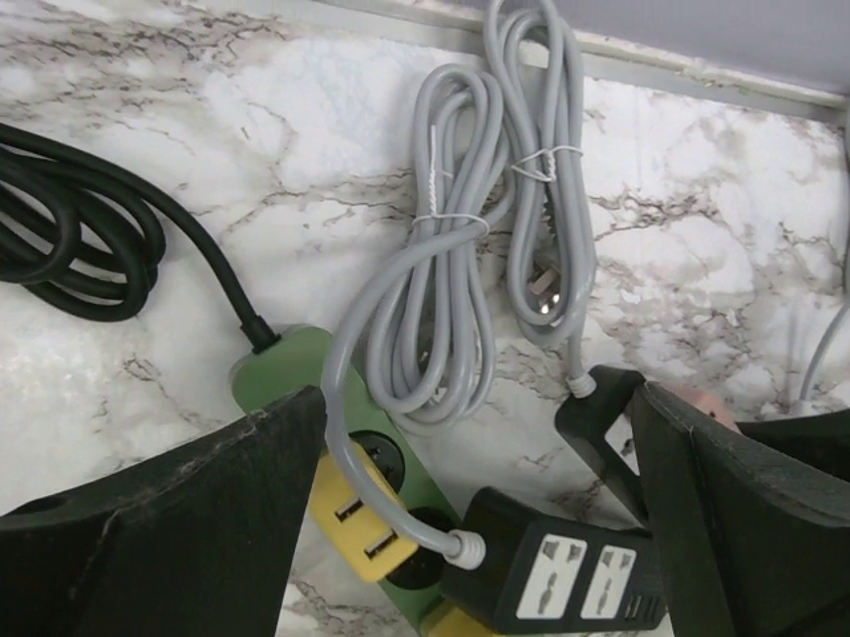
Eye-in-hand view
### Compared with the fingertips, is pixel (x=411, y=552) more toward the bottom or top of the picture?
Bottom

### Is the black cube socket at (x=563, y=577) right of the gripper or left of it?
Right

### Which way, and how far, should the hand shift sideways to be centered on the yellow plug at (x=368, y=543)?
Left by 4 cm

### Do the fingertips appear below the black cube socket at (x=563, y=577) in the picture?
No

